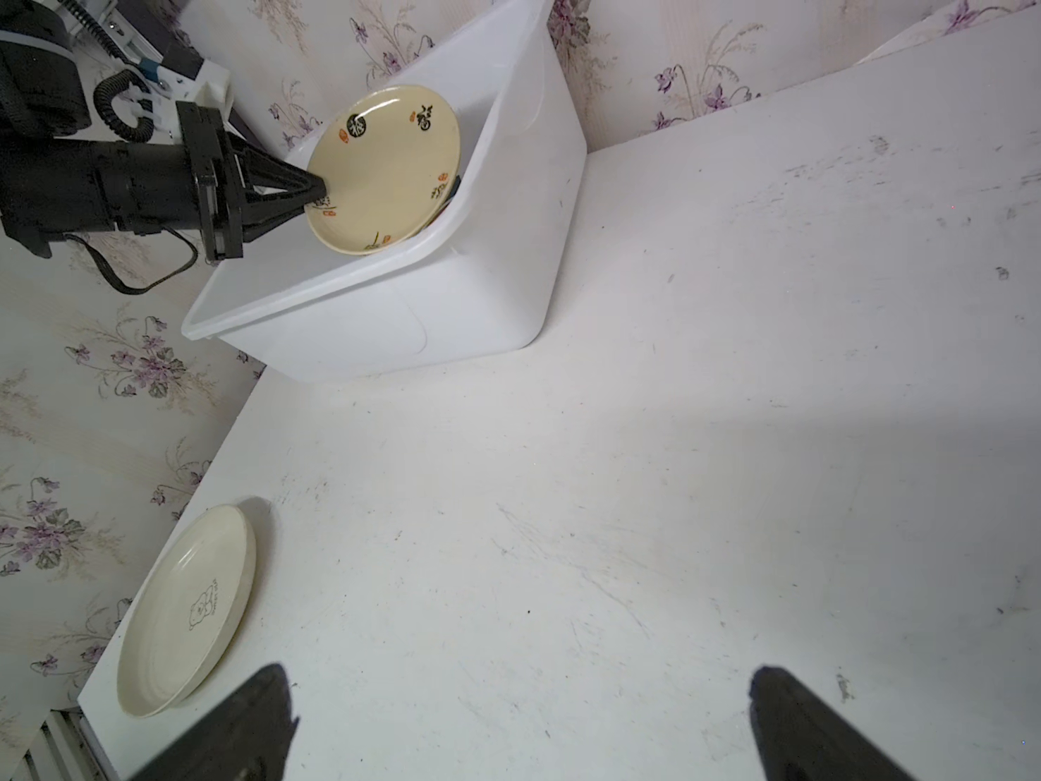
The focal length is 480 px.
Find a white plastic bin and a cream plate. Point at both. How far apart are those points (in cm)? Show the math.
White plastic bin: pixel (443, 298), depth ~ 37.4 cm
Cream plate: pixel (387, 154), depth ~ 43.8 cm
Offset across the image ~ 15.2 cm
Depth offset = 43.8 - 37.4 = 6.4 cm
Total distance = sqrt(offset across the image**2 + depth offset**2) = sqrt(15.2**2 + 6.4**2) = 16.5 cm
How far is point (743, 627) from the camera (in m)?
0.242
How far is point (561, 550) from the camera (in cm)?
31.6
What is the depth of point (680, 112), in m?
0.492
